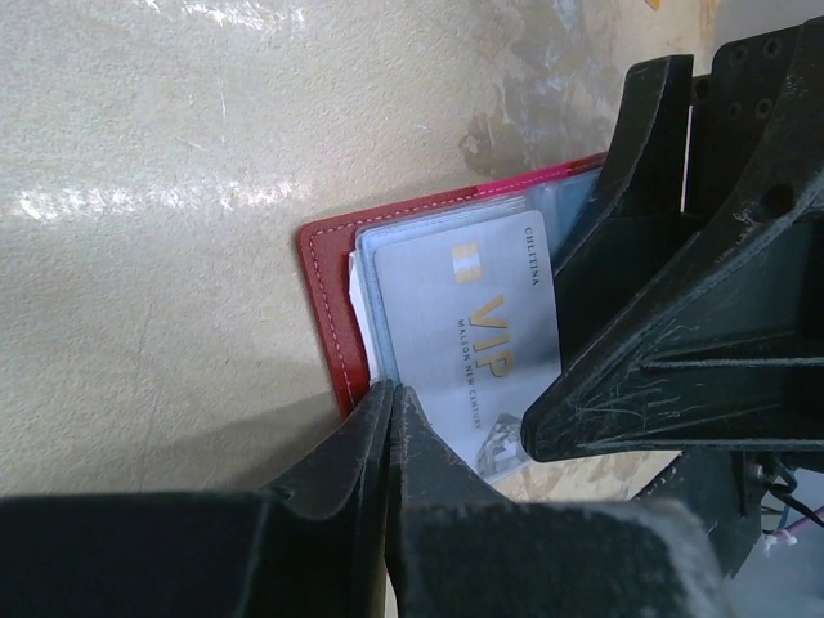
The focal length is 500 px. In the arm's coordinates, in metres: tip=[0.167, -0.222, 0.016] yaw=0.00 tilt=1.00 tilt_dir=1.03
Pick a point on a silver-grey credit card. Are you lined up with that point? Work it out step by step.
Silver-grey credit card: at (475, 322)
Spot straight below the gripper: (380, 393)
Offset right in the image: about 0.022 m
Offset up in the image: about 0.022 m
Image right, in the arm's axes = (cos(yaw), sin(yaw)) = (cos(0.00), sin(0.00)) = (1.000, 0.000)
Image up, in the arm's axes = (-sin(yaw), cos(yaw)) = (0.000, 1.000)
Move = offset right * image right + offset up * image up = 0.022 * (1.000, 0.000) + 0.022 * (0.000, 1.000) = (0.022, 0.022) m
New position = tip + move = (0.167, -0.222) + (0.022, 0.022) = (0.189, -0.200) m
Length of the move = sqrt(0.022^2 + 0.022^2) = 0.031 m
Lined up (within 0.02 m)? 0.031 >= 0.02, so no
